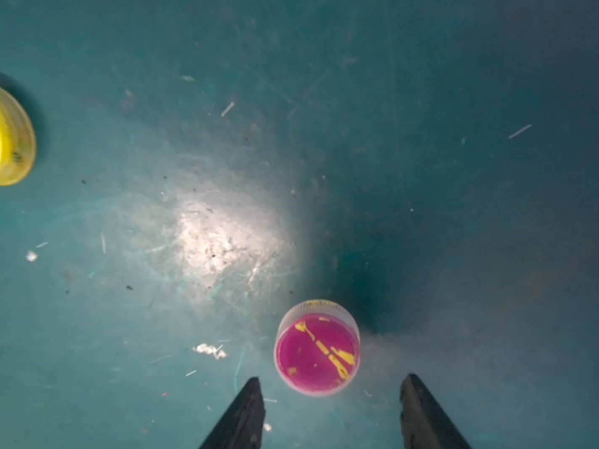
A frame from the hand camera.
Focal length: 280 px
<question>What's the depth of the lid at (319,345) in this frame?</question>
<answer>~9.0 cm.</answer>
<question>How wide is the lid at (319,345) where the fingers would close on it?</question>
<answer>~2.6 cm.</answer>
